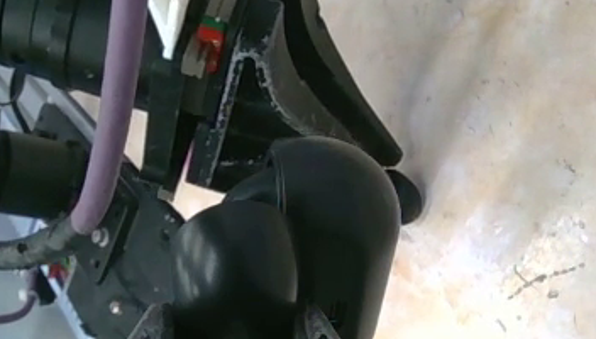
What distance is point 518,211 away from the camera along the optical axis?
11.27 inches

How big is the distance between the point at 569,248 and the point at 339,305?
160 millimetres

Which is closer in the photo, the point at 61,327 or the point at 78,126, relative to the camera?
the point at 61,327

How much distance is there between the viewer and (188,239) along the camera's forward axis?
0.408 ft

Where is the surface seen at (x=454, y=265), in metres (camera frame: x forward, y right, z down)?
(0.303, 0.064, 0.040)

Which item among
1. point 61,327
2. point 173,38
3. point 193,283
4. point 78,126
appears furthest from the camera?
point 78,126

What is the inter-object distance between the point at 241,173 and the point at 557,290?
127 mm

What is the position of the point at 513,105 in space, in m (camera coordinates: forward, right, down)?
(0.297, 0.085, -0.025)

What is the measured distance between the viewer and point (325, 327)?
0.424 feet

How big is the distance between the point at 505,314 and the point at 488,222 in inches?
1.46

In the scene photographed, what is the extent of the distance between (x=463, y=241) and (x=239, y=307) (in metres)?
0.197

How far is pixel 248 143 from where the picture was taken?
10.92 inches

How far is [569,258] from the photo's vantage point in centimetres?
26.7

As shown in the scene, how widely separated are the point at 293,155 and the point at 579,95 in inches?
6.98

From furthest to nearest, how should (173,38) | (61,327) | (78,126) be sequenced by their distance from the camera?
(78,126) → (61,327) → (173,38)

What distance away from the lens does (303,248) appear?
13.1 cm

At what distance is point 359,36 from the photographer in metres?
0.370

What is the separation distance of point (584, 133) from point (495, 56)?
0.176 ft

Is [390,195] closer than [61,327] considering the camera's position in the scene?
Yes

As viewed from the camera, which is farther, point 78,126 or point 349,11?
point 78,126

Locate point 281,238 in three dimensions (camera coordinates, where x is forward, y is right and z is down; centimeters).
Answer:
(12.5, -0.3, 1.2)

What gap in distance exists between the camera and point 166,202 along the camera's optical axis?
47.5 cm

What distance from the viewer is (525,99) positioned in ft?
0.962
